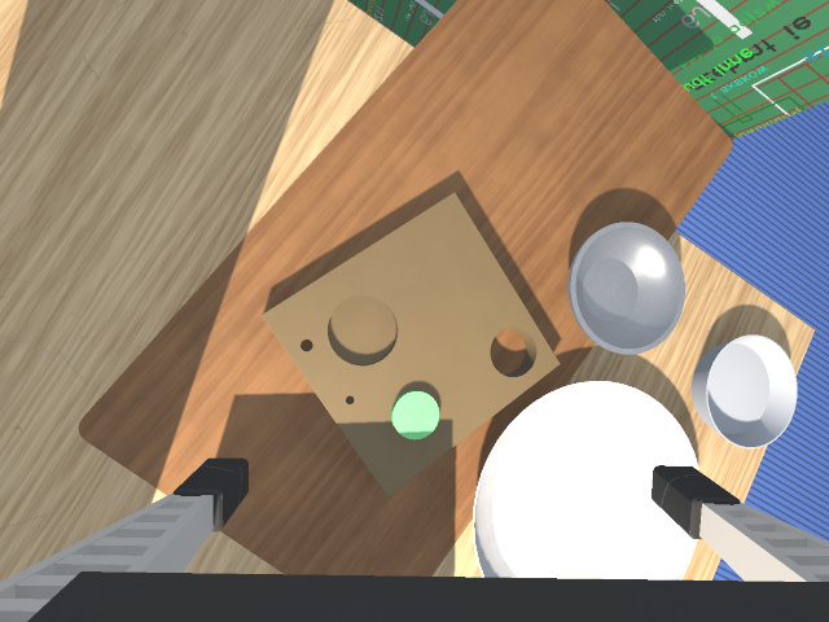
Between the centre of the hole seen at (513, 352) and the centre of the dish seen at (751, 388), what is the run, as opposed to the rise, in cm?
21
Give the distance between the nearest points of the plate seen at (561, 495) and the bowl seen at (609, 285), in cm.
2
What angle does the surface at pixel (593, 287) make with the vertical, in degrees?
90
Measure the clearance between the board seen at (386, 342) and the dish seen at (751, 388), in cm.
13
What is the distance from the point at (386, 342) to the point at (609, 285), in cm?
19
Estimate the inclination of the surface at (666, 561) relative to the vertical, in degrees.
53
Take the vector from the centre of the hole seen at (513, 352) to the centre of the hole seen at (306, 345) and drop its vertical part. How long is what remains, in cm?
15
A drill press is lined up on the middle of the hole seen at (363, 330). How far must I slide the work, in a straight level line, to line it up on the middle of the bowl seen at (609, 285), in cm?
20
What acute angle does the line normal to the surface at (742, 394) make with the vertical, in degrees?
0
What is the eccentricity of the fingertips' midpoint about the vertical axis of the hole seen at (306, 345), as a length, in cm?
3
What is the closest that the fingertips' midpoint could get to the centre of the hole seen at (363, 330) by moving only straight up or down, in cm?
3
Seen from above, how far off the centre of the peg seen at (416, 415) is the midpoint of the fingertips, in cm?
5
